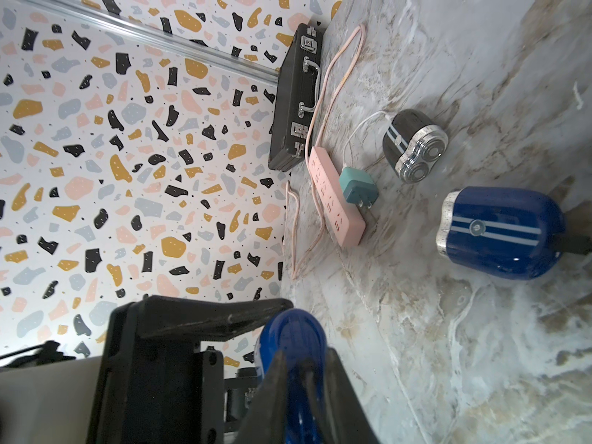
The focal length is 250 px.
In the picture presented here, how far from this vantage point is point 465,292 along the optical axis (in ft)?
0.657

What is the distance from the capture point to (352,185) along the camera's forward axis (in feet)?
1.029

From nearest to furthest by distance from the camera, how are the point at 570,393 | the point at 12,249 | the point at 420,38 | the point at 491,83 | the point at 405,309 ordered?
the point at 570,393 < the point at 491,83 < the point at 405,309 < the point at 420,38 < the point at 12,249

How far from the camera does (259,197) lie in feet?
2.621

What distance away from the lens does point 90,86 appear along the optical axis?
67.6cm

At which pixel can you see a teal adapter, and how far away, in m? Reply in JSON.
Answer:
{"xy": [358, 189], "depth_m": 0.314}

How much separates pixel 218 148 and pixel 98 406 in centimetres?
72.0

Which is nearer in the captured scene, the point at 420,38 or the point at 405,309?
the point at 405,309

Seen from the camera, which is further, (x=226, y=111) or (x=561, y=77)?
(x=226, y=111)

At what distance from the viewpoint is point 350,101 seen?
43.0 centimetres

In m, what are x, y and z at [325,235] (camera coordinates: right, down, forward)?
(0.057, 0.024, 0.465)

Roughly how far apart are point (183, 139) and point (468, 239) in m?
0.766

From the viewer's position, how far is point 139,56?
2.336 ft

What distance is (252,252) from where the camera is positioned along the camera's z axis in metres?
0.782

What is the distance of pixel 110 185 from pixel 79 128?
15.3 centimetres

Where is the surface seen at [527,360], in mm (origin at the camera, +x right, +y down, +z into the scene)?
(151, 84, 156)

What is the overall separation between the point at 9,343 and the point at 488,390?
3.025 feet

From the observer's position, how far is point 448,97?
23.6cm
